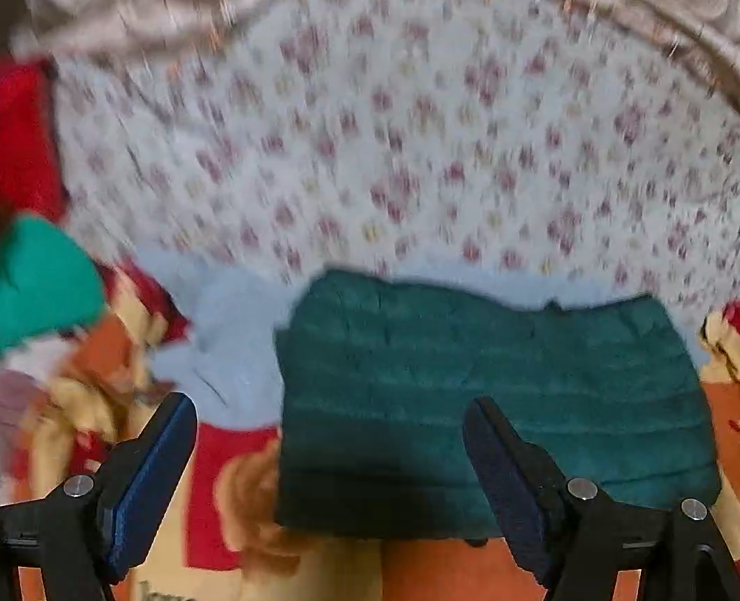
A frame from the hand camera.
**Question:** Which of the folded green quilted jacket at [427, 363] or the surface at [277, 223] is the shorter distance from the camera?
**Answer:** The folded green quilted jacket at [427, 363]

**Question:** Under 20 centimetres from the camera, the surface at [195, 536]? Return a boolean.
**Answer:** False

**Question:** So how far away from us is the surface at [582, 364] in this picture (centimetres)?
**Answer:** Approx. 38.2 centimetres

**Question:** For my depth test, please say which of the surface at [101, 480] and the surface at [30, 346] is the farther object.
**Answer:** The surface at [30, 346]

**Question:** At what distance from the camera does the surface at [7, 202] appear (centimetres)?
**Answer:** Approx. 41.9 centimetres

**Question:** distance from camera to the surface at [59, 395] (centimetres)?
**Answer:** Approx. 30.9 centimetres

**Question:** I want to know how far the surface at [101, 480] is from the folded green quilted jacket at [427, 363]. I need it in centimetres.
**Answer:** Approx. 32.0 centimetres

